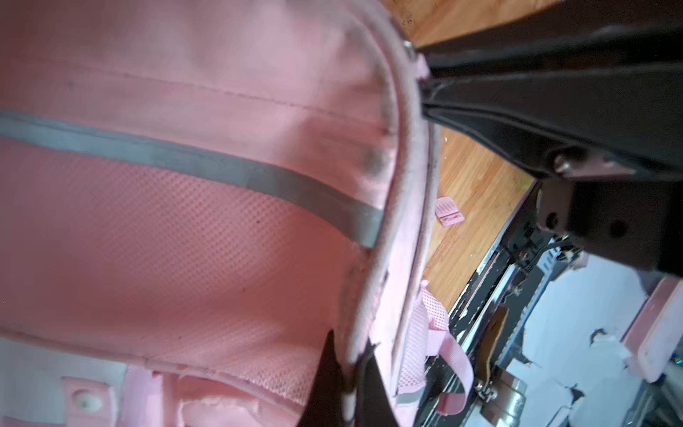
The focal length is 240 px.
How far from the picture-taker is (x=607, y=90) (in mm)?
61

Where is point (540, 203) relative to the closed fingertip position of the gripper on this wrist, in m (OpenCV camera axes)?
(0.096, -0.052, 0.023)

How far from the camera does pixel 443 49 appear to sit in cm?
7.7

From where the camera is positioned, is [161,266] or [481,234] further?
[481,234]

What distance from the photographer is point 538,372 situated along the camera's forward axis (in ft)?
1.260

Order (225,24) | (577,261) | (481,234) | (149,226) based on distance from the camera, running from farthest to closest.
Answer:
1. (577,261)
2. (481,234)
3. (149,226)
4. (225,24)

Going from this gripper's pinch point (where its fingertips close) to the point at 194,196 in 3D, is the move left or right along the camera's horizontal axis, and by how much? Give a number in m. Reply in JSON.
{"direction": "left", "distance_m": 0.051}

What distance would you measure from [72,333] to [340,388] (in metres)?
0.120

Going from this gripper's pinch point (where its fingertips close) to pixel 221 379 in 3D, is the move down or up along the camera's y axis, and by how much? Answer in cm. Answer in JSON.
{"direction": "down", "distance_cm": 2.1}

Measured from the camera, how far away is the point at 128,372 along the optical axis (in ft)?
0.363

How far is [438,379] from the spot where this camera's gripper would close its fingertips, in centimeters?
30.6

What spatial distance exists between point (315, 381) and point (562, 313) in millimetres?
505

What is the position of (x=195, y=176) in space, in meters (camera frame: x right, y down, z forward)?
(-0.049, -0.009, 0.078)

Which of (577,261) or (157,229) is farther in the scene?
(577,261)

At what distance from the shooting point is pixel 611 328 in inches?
17.50

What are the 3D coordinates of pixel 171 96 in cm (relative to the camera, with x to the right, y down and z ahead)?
(-5.1, -3.0, 7.0)

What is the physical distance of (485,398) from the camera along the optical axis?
31.7 cm

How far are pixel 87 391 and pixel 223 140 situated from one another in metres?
0.133

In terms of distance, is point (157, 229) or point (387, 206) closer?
point (387, 206)

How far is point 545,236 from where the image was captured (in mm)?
354

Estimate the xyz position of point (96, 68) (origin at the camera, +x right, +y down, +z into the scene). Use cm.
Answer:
(-7.4, -3.8, 7.0)

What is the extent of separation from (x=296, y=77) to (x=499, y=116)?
64 mm

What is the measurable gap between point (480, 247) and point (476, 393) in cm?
19.7

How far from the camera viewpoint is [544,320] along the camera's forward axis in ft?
1.248

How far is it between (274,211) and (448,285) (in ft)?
0.973

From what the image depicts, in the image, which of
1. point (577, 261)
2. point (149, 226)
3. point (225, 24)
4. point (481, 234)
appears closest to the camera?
point (225, 24)

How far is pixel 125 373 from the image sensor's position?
110mm
